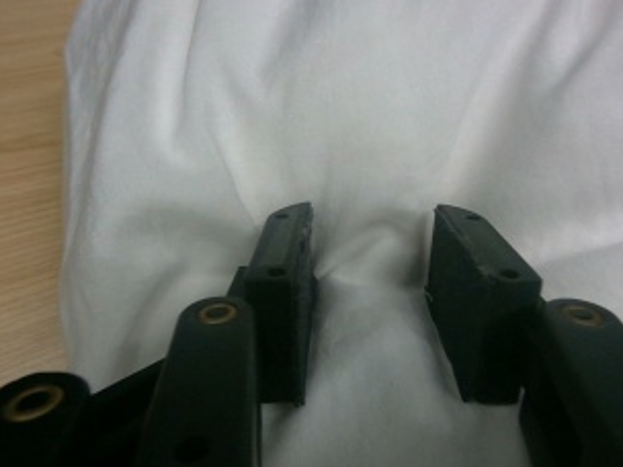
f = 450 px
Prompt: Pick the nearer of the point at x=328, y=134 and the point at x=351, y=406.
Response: point at x=351, y=406

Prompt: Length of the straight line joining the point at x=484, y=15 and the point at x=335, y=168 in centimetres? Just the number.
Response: 7.9

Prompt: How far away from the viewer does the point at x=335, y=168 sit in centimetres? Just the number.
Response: 11.7

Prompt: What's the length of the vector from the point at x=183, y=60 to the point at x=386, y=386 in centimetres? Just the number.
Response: 9.9

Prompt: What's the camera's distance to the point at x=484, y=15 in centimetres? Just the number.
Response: 14.2

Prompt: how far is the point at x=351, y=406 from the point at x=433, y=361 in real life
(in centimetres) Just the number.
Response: 1.9

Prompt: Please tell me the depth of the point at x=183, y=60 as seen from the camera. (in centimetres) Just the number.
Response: 12.3

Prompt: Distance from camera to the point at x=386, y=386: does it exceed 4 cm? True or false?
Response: true

